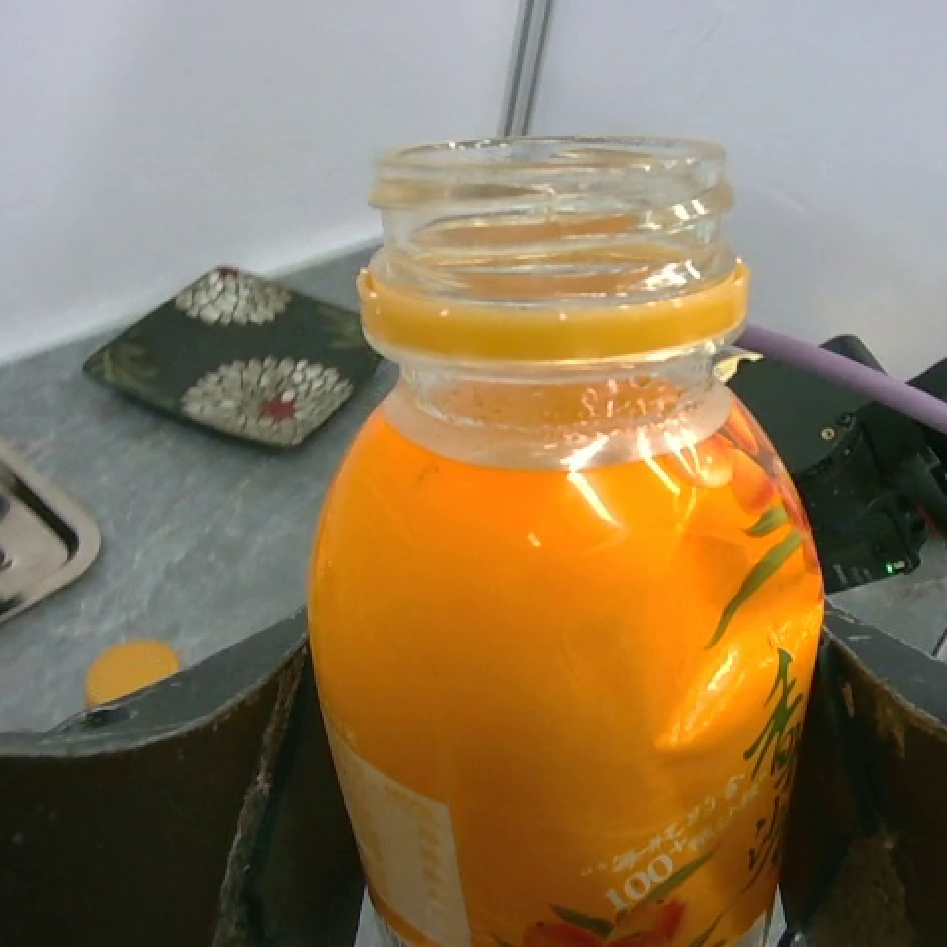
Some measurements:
A helper must lay a rope straight from the camera to one object. Which requires the shortest rope, the orange disc at (133, 669) or the upright orange bottle at (534, 572)? -> the upright orange bottle
Moving straight at a fixed speed, which of the orange disc at (133, 669) or the upright orange bottle at (534, 572) would take the camera more seconds to touch? -> the orange disc
From the camera's viewpoint, would 'go right of the orange disc at (133, 669)' be a good hint for finding the upright orange bottle at (534, 572)? -> yes
If you cut the photo vertically between the orange disc at (133, 669) and the upright orange bottle at (534, 572), would the upright orange bottle at (534, 572) be on the right-hand piece? -> yes
